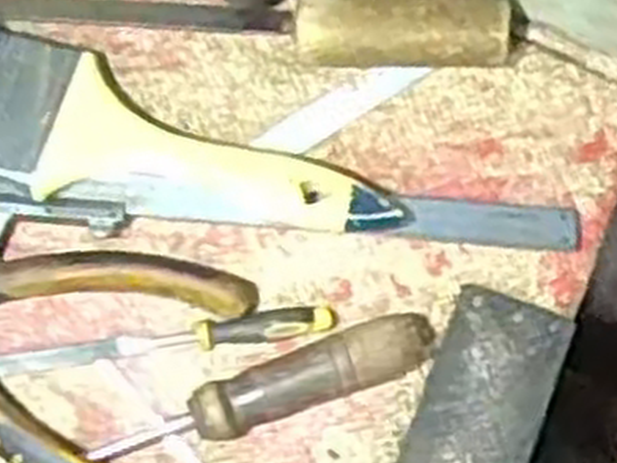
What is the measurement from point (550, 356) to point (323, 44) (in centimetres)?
13.5

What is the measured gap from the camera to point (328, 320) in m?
0.41

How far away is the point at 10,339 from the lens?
1.374 ft

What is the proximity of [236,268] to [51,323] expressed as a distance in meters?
0.07

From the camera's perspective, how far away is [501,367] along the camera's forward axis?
0.41 meters

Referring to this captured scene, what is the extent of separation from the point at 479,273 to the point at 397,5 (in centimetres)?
10.0

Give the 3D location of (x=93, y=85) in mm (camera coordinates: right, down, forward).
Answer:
(-77, -52, 421)

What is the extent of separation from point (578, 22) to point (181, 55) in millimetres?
144

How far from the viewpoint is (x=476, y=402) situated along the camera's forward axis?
0.41m

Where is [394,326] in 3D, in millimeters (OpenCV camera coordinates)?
(29, 32, 401)

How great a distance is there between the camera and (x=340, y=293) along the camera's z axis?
424 millimetres

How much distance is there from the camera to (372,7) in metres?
0.42

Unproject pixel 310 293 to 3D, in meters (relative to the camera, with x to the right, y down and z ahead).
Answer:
(0.001, 0.022, 0.424)

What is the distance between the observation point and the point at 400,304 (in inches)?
16.73

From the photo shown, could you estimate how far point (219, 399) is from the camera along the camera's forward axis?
1.297ft

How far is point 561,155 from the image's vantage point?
17.25 inches

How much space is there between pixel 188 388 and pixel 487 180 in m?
0.13

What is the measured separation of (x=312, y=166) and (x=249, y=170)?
0.89 inches
